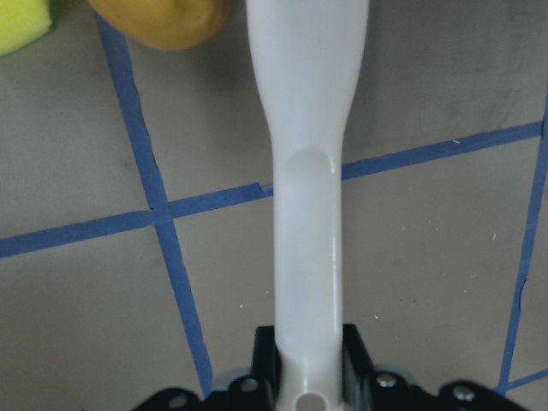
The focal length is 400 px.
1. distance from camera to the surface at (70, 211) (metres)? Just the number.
0.197
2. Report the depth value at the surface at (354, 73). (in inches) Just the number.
5.5
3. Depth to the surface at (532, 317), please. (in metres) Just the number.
0.326
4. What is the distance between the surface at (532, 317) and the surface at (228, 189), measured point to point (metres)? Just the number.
0.280
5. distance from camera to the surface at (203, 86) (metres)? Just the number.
0.190
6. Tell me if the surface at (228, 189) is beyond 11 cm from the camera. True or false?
True
